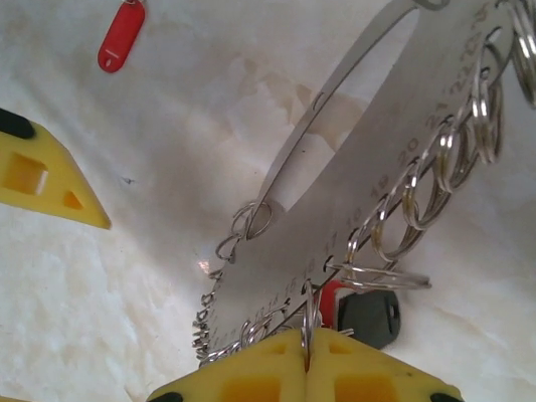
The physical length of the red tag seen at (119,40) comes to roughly 5cm.
